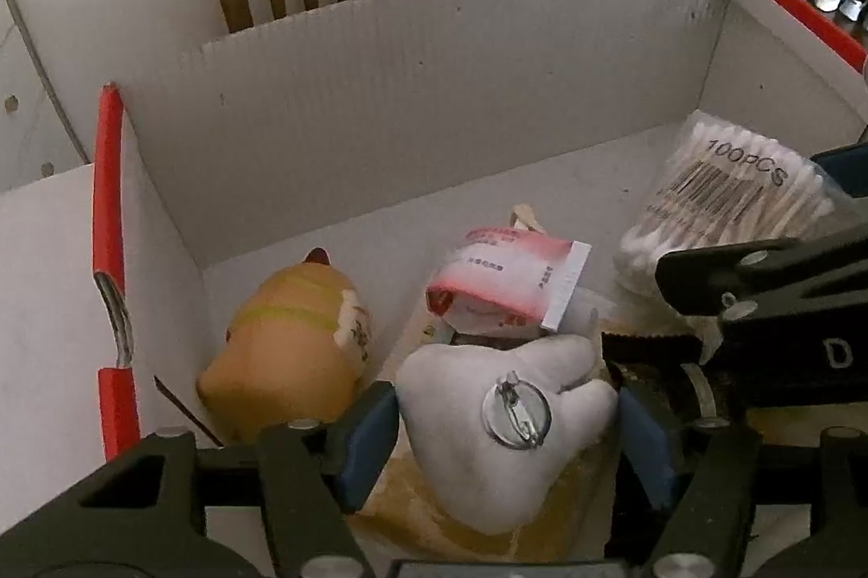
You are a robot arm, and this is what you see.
Query: Were the yellow plush toy and the pink packet at pixel [508, 282] swapped, would the camera then see the yellow plush toy to the right or left of the pink packet at pixel [508, 282]?
Result: right
Query: Starting at the pink packet at pixel [508, 282] in the picture, which direction, right or left, leads horizontally to the yellow plush toy?
Result: left
